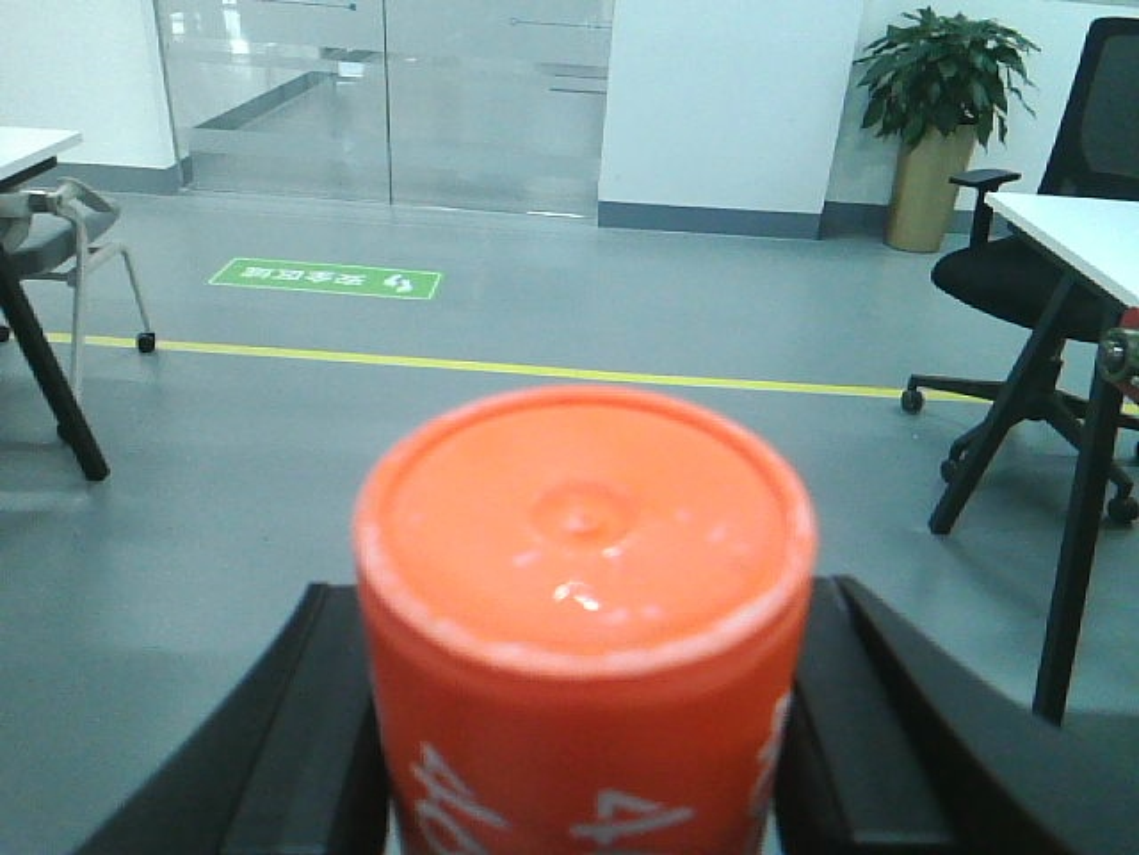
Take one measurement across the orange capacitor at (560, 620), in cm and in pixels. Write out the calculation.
True size ≈ 3.9 cm
Edges: (363, 620), (805, 620)
Size in the image = 805 - 363 = 442 px
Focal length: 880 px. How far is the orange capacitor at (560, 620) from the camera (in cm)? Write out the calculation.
Distance = focal length × true size / size in the image = 880 × 3.9 / 442 = 7.8 cm
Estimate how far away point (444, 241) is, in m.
3.62
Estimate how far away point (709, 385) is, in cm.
255.7
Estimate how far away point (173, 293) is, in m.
2.98
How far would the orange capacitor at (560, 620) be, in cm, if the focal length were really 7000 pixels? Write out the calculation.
Distance = focal length × true size / size in the image = 7000 × 3.9 / 442 = 61.8 cm
